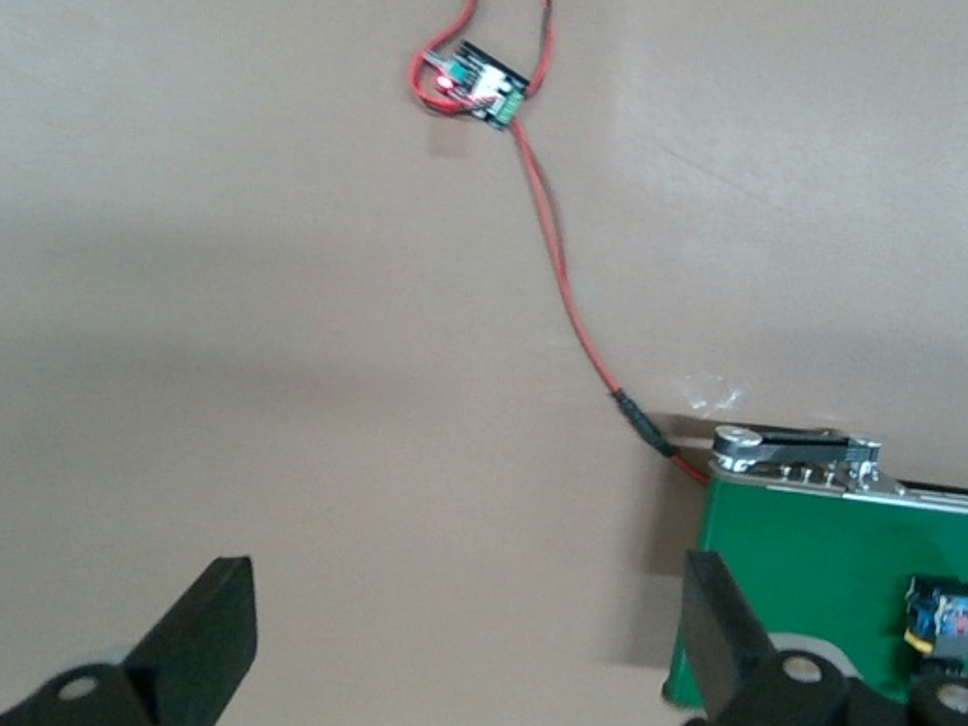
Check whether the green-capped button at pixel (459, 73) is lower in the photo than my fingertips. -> No
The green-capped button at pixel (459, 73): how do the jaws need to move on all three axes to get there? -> Left 2.6cm, up 17.3cm, forward 29.3cm
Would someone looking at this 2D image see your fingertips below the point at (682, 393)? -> Yes
